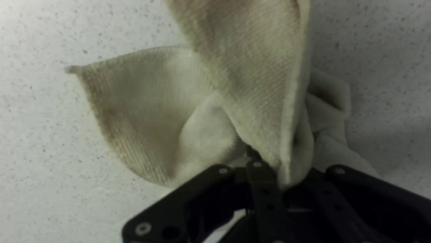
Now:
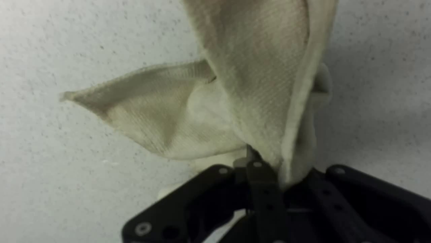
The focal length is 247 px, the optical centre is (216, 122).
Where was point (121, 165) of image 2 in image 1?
[117, 193]
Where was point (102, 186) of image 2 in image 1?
[97, 217]
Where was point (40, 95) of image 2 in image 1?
[19, 113]
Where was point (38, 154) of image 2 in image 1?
[23, 181]
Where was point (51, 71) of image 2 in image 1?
[28, 84]
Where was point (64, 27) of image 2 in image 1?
[39, 30]
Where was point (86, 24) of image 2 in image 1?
[65, 25]
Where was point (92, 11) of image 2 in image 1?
[70, 8]
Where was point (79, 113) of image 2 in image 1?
[65, 133]
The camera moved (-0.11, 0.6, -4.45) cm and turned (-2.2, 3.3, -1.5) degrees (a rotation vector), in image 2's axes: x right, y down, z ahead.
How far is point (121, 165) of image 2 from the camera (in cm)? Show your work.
Match in image 1: (117, 193)
Lens distortion: small
Without the rotation = (117, 193) rotated by (2.2, -3.3, 1.5) degrees = (99, 182)
Parallax in x = 99 - 121 = -22 px
Pixels from centre = 99 - 216 = -117 px
Depth = (focal length * move right - pixels from centre * move ahead) / parallax = (247 * (-0.11) - (-117) * (-4.45)) / (-22) = (-27.17 - 520.65) / (-22) = -547.82 / (-22) = 24.9 cm
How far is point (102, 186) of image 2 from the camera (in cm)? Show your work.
Match in image 1: (97, 217)
Lens distortion: small
Without the rotation = (97, 217) rotated by (2.2, -3.3, 1.5) degrees = (78, 206)
Parallax in x = 78 - 102 = -24 px
Pixels from centre = 78 - 216 = -138 px
Depth = (focal length * move right - pixels from centre * move ahead) / parallax = (247 * (-0.11) - (-138) * (-4.45)) / (-24) = (-27.17 - 614.1) / (-24) = -641.27 / (-24) = 26.7 cm
